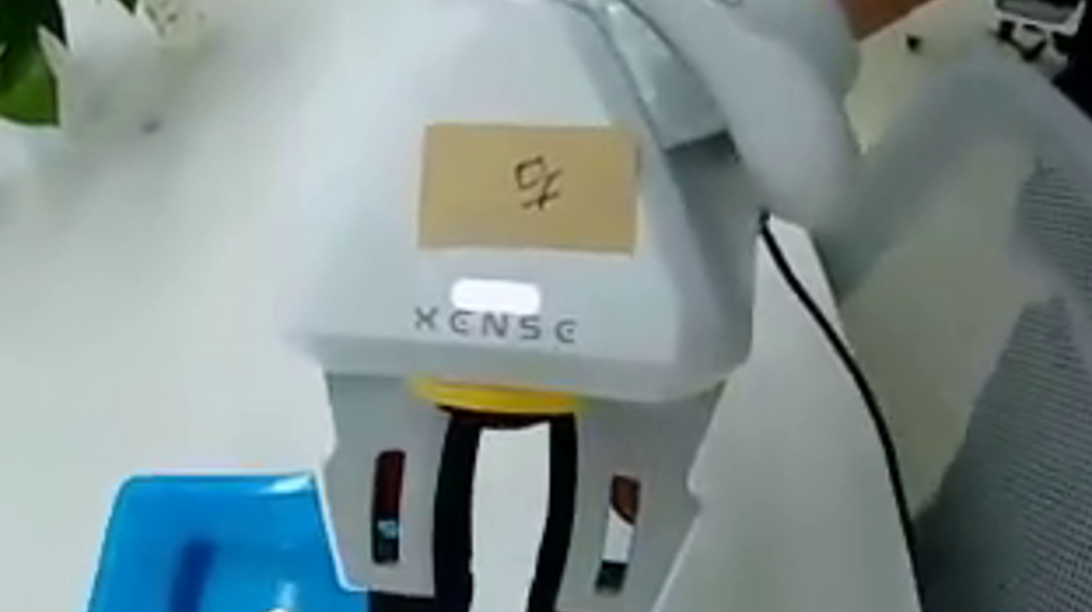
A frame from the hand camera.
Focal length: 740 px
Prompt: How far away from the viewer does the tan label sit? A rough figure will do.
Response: 0.08 m

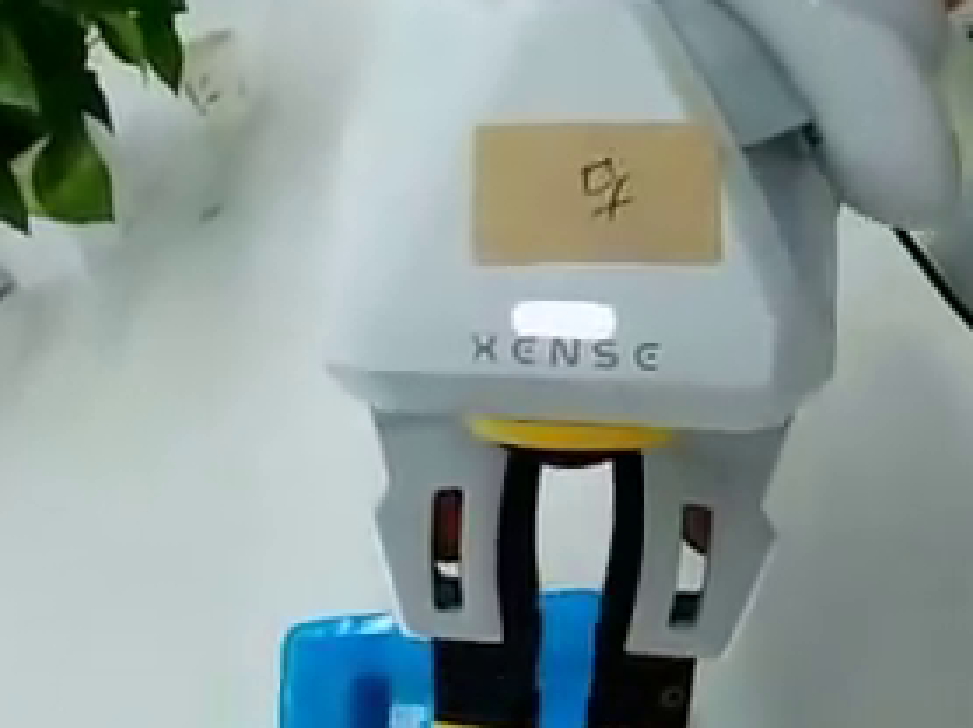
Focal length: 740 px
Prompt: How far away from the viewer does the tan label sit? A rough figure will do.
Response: 0.08 m

